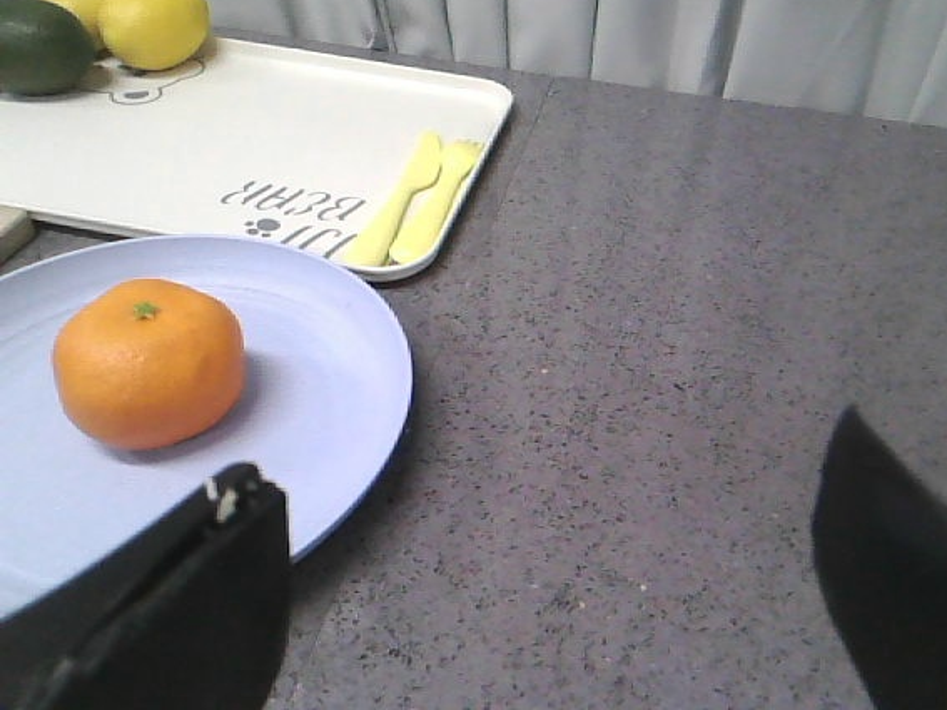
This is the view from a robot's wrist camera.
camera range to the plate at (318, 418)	373 millimeters
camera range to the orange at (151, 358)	323 millimeters
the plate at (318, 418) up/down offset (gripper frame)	down: 114 millimeters
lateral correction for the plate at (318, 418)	left
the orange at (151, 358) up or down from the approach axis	down
